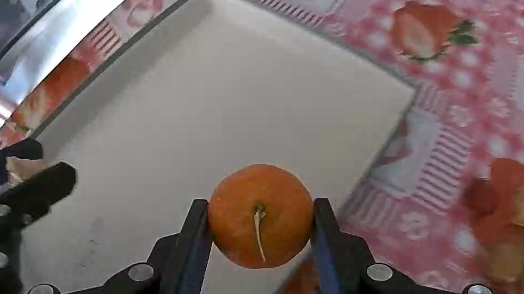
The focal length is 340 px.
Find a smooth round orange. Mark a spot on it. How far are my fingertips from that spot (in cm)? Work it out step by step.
Where the fingertips would meet: at (263, 213), depth ≈ 12.9 cm
Smooth round orange: at (262, 207), depth ≈ 9.7 cm
Forward = object depth − fingertip depth = 9.7 − 12.9 = -3.2 cm
Right of the fingertips ≈ -0.1 cm
Down from the fingertips ≈ -1.1 cm
Straight-line distance = √(forward² + right² + down²) = √((-3.2)² + (-0.1)² + (-1.1)²) = 3.4 cm
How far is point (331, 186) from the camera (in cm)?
20.9
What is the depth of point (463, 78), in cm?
24.0
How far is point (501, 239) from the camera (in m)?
0.173
